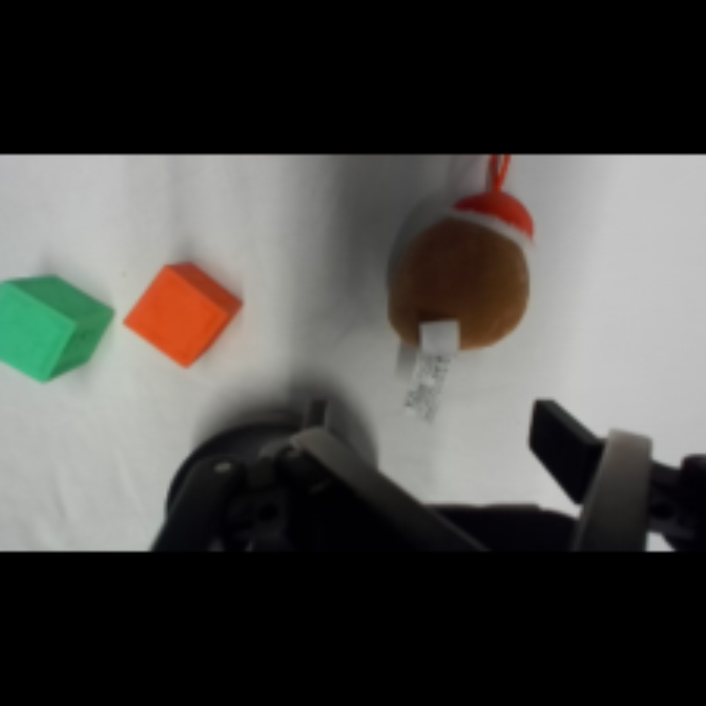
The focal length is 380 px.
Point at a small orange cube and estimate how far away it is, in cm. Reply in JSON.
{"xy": [181, 313], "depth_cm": 27.7}
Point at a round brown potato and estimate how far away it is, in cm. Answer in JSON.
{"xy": [461, 285], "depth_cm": 25.6}
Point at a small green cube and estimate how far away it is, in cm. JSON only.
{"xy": [52, 326], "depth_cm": 27.5}
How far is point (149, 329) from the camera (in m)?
0.279
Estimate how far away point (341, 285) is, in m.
0.327
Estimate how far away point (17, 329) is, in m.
0.275
